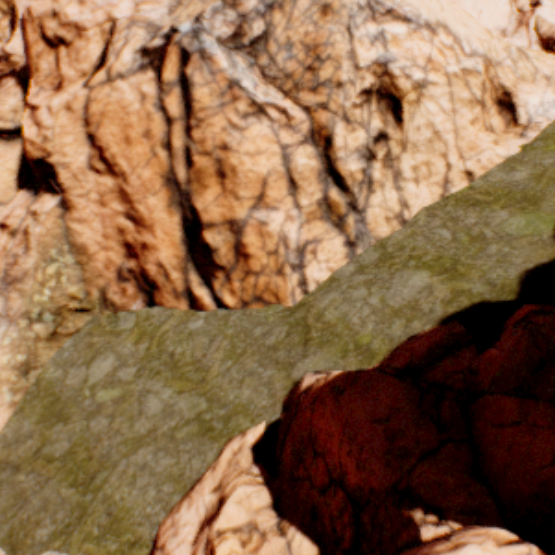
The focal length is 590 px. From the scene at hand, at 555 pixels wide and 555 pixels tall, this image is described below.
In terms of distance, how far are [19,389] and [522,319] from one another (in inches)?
542

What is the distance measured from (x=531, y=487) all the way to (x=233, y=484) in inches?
236

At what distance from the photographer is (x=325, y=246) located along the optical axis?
16271mm

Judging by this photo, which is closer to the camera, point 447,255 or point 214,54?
point 447,255

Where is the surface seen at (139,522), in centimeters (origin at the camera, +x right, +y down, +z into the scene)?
(-266, 481, 1280)

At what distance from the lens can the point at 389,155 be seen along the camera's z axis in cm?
1634

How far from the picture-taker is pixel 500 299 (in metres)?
12.9

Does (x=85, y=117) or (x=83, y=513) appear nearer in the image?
(x=83, y=513)

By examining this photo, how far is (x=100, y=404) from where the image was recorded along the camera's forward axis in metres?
16.3

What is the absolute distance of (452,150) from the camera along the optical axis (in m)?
16.8

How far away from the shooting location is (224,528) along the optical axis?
37.0ft

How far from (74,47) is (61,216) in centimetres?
548

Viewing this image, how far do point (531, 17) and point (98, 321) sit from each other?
62.2ft

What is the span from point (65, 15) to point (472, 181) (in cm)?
1397

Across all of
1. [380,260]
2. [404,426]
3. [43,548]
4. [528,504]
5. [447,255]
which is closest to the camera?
[528,504]

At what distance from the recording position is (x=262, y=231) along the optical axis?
16256mm

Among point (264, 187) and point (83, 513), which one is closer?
point (83, 513)

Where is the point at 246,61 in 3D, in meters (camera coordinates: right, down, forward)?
(-0.85, -6.27, 16.70)

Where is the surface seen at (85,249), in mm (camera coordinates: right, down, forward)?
(-5743, -964, 18936)

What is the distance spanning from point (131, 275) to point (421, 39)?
36.4 ft

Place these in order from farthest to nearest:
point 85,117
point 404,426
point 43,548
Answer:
1. point 85,117
2. point 43,548
3. point 404,426

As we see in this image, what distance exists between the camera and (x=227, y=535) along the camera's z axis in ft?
36.4

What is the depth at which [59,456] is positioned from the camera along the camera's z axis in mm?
15443
